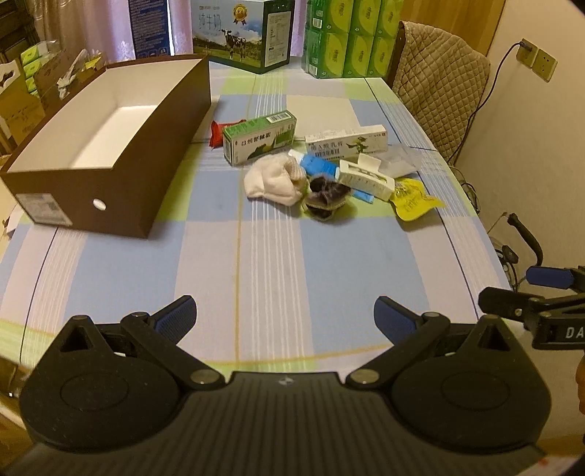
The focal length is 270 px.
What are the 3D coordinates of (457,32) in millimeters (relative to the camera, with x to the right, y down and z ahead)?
(588, -684, 603)

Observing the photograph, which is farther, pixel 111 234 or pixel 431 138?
pixel 431 138

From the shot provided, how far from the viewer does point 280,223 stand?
0.35 metres

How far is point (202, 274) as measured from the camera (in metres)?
0.29

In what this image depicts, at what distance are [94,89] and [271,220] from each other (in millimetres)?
465

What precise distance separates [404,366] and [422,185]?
16.34 inches

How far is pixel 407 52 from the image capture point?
642 millimetres

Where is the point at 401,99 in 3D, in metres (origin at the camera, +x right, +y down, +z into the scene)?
(0.381, -0.436, 0.764)

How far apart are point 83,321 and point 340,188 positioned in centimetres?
30.8

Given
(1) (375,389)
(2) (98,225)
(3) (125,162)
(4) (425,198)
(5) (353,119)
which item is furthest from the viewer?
(5) (353,119)

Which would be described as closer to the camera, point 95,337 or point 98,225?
point 95,337

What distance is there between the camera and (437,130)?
870 mm

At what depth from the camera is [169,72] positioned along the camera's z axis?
0.44 metres

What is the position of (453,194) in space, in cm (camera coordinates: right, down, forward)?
(29.5, -6.6, 41.4)

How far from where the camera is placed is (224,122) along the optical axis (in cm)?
47.4

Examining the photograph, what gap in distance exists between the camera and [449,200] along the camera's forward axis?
404 millimetres

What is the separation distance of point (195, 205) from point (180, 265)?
0.09m

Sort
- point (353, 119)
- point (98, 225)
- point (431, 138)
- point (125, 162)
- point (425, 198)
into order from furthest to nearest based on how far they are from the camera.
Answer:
point (431, 138), point (353, 119), point (425, 198), point (98, 225), point (125, 162)

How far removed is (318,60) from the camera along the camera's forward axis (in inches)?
22.90

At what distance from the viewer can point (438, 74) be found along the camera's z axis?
2.299ft

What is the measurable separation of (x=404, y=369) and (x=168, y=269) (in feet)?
0.94

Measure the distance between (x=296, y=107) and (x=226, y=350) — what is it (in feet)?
1.54
